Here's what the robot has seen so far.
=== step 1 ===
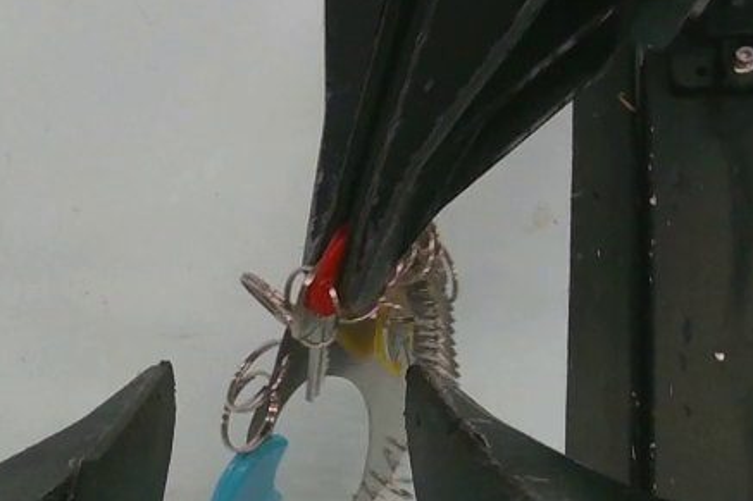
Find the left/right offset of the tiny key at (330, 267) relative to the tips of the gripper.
0.4 in to the right.
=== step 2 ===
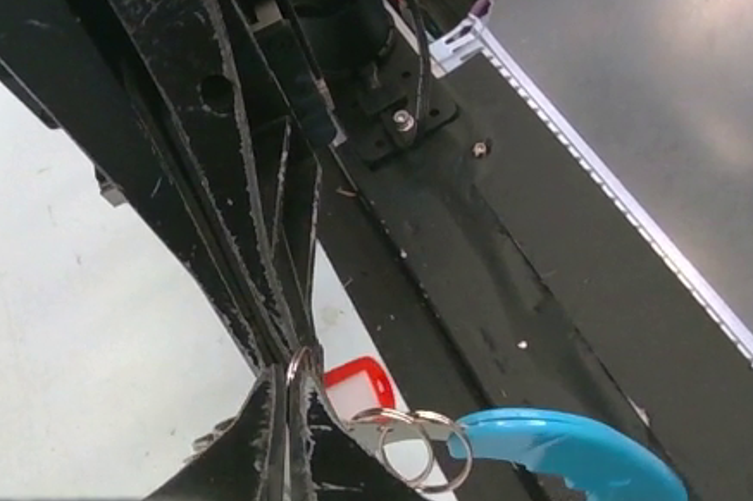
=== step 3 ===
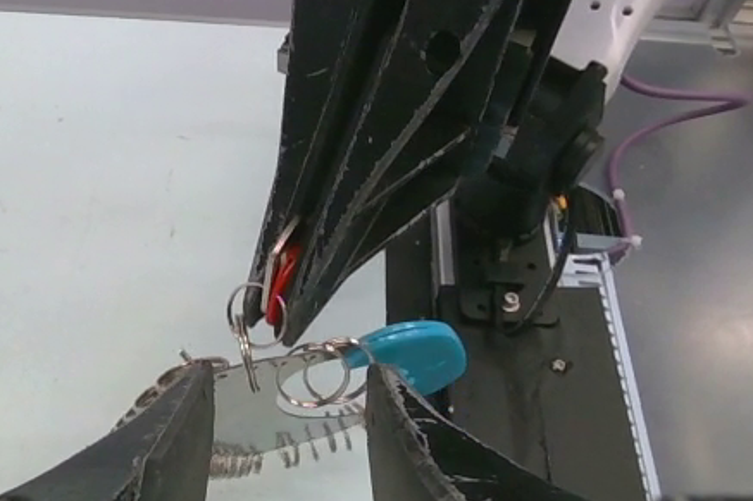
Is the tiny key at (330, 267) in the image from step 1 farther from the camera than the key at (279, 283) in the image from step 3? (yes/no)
No.
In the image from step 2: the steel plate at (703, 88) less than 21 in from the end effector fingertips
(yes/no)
Yes.
